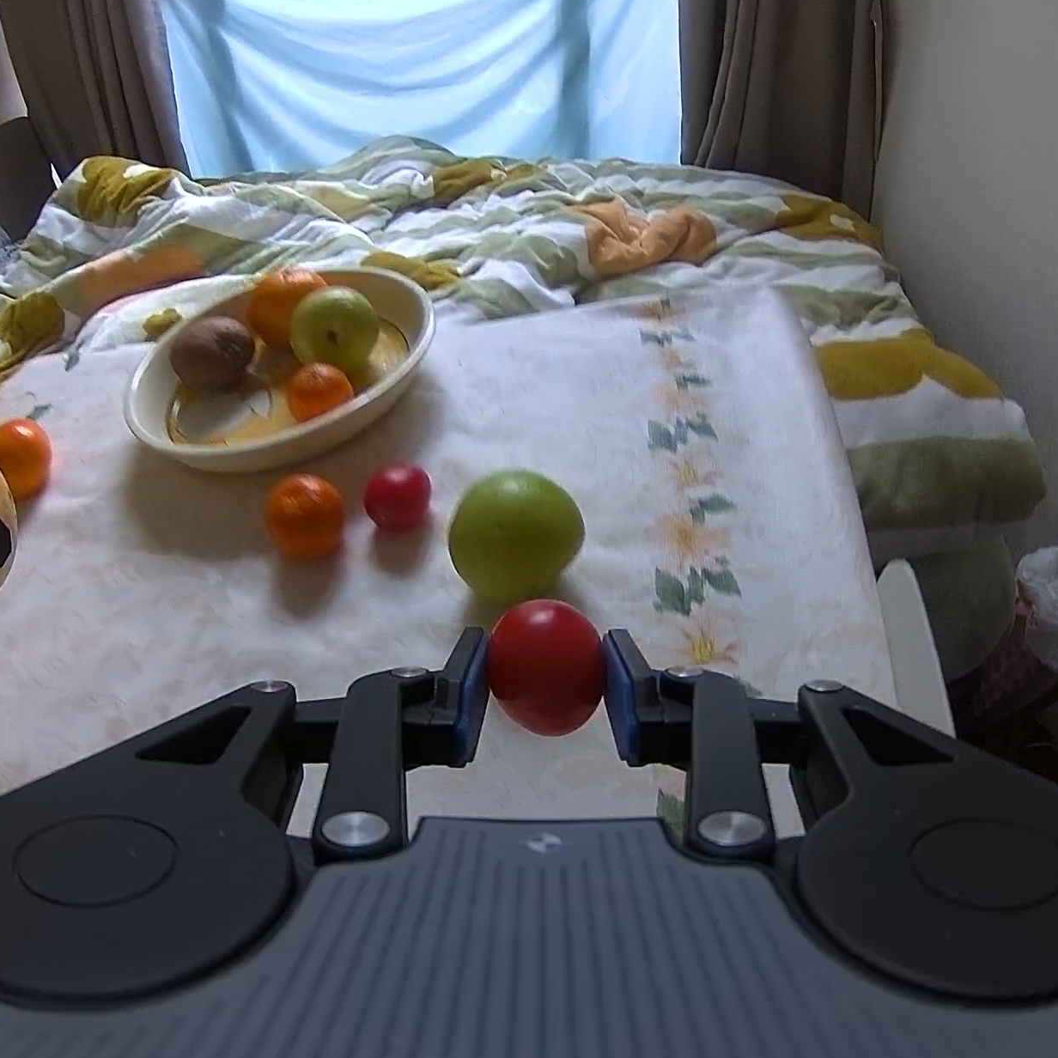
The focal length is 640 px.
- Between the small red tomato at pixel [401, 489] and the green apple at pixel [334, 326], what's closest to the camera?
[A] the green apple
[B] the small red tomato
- [B]
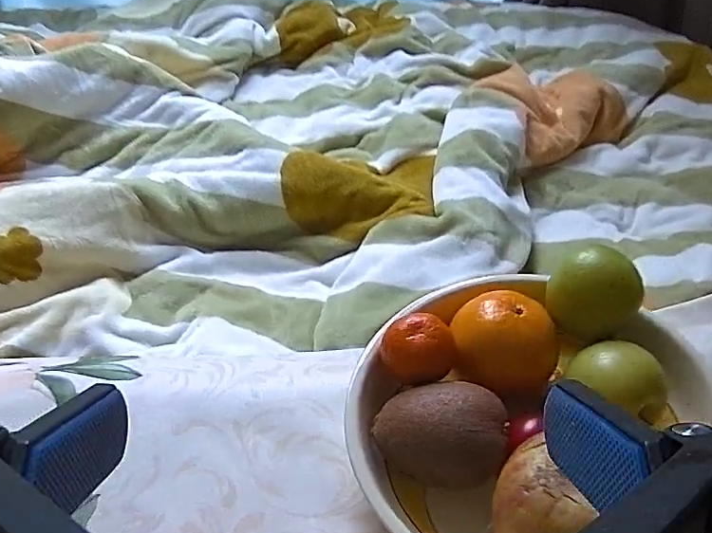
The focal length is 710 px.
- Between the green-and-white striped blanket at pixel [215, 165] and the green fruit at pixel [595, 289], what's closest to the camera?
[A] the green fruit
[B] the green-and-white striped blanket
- [A]
